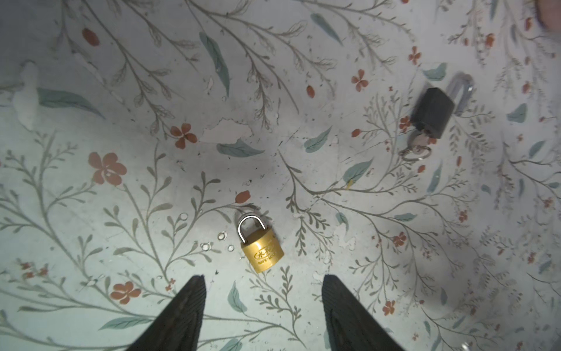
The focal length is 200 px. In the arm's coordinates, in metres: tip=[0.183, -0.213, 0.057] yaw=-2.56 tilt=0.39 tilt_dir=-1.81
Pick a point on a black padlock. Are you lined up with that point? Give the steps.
Black padlock: pixel (431, 114)
Where the gripper would land: (241, 233)
Offset right in the picture ≈ 0.156 m
Offset up in the picture ≈ 0.081 m
Picture right, in the arm's axes = (cos(yaw), sin(yaw)) = (cos(-2.56), sin(-2.56)) = (-0.836, -0.549)
Picture up, in the arm's axes = (-sin(yaw), cos(yaw)) = (0.549, -0.836)
Move = offset right × picture right + offset up × picture up = 0.156 × (-0.836, -0.549) + 0.081 × (0.549, -0.836) = (-0.086, -0.153) m
New position = tip + move = (0.183, -0.213) + (-0.086, -0.153) = (0.097, -0.366) m
Distance to move = √((-0.086)² + (-0.153)²) = 0.176 m
Lined up (within 0.02 m)? 0.176 ≥ 0.02, so no
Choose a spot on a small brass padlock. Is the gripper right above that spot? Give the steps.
Small brass padlock: pixel (261, 247)
Where the gripper would land: (241, 233)
Offset right in the picture ≈ 0.012 m
Offset up in the picture ≈ -0.007 m
Picture right, in the arm's axes = (cos(yaw), sin(yaw)) = (cos(-2.56), sin(-2.56)) = (-0.836, -0.549)
Picture up, in the arm's axes = (-sin(yaw), cos(yaw)) = (0.549, -0.836)
Move = offset right × picture right + offset up × picture up = 0.012 × (-0.836, -0.549) + (-0.007) × (0.549, -0.836) = (-0.014, -0.001) m
New position = tip + move = (0.183, -0.213) + (-0.014, -0.001) = (0.169, -0.214) m
Distance to move = √((-0.014)² + (-0.001)²) = 0.014 m
Lined up (within 0.02 m)? 0.014 < 0.02, so yes
